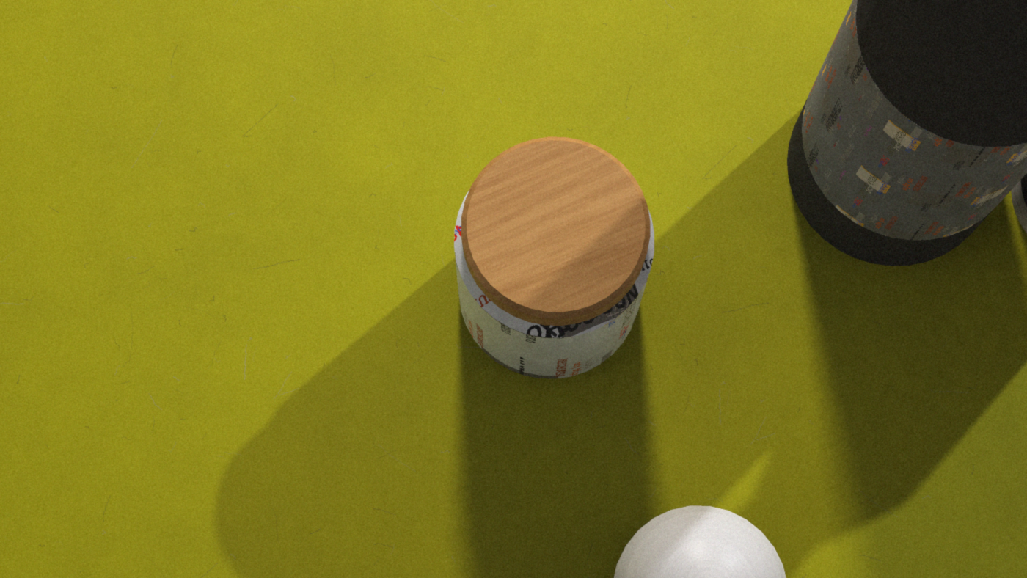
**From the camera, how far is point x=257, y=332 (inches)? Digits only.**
29.6

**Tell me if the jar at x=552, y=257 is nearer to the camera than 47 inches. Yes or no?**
yes

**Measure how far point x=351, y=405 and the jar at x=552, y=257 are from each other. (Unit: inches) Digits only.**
5.3

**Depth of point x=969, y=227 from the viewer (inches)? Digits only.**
28.6

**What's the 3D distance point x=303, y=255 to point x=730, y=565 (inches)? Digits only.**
8.8

